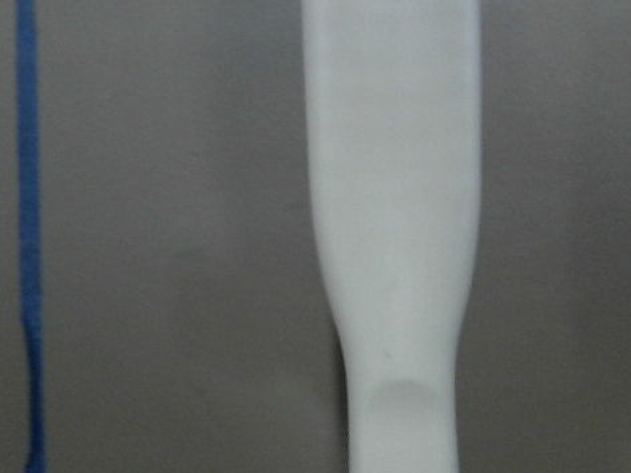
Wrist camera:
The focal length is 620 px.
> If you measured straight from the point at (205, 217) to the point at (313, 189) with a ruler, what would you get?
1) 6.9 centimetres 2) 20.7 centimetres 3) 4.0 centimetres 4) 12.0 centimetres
4
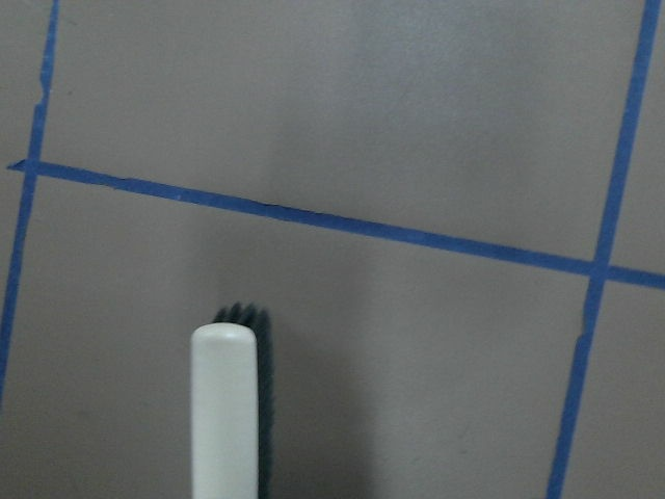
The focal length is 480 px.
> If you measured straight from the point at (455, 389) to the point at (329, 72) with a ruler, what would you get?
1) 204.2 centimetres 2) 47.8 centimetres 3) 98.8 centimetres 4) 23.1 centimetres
4
